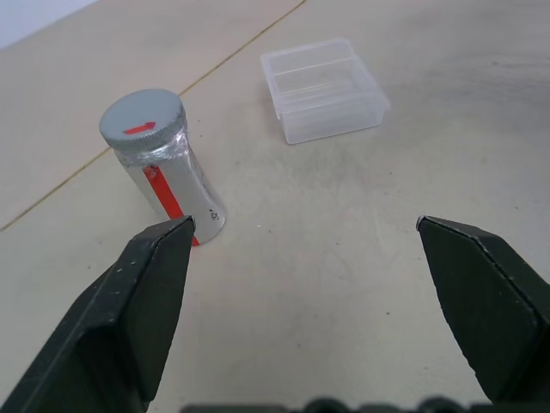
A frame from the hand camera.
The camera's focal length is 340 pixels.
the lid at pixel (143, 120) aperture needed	4.8 centimeters
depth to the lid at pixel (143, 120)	19.0 centimeters
